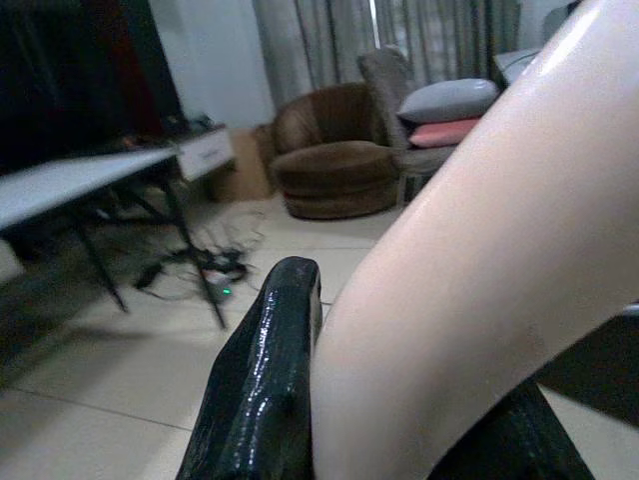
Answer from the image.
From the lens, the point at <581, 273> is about 5.7 cm away.
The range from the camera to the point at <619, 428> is 83.4 cm.
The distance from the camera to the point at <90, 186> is 92.9 cm.
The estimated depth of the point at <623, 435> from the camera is 82.4 cm.
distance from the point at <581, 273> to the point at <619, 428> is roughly 104.4 cm
